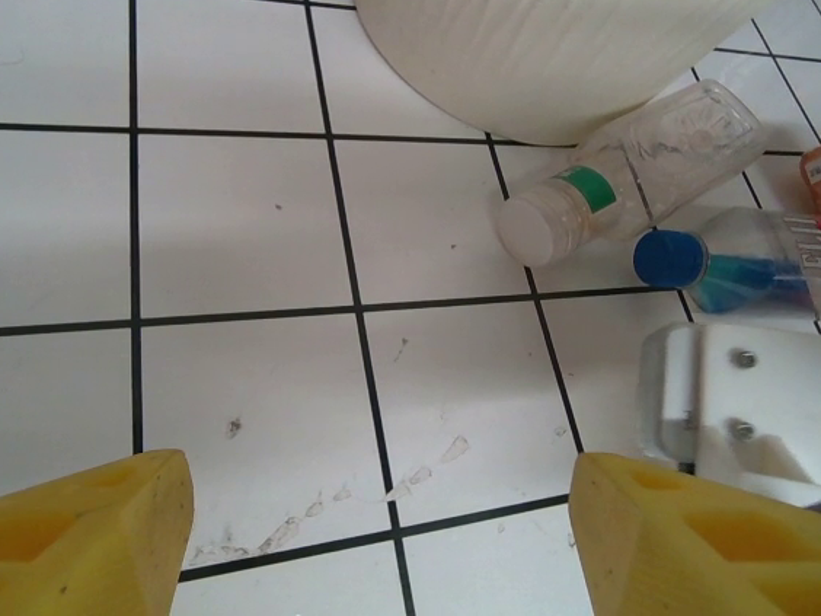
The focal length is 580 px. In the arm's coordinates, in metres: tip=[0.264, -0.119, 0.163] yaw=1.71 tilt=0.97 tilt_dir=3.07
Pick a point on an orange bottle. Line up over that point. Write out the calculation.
Orange bottle: at (820, 165)
Going straight down, the gripper lands at: (259, 528)
Offset right in the picture ≈ 0.345 m
Offset up in the picture ≈ 0.226 m
Picture right, in the arm's axes = (cos(yaw), sin(yaw)) = (cos(1.71), sin(1.71)) = (-0.139, 0.990)
Picture up, in the arm's axes = (-sin(yaw), cos(yaw)) = (-0.990, -0.139)
Move = offset right * picture right + offset up * picture up = 0.345 * (-0.139, 0.990) + 0.226 * (-0.990, -0.139) = (-0.272, 0.310) m
New position = tip + move = (0.264, -0.119) + (-0.272, 0.310) = (-0.008, 0.191) m
Length of the move = sqrt((-0.272)^2 + 0.310^2) = 0.412 m
Lined up to begin with (within 0.02 m)? 0.412 >= 0.02, so no
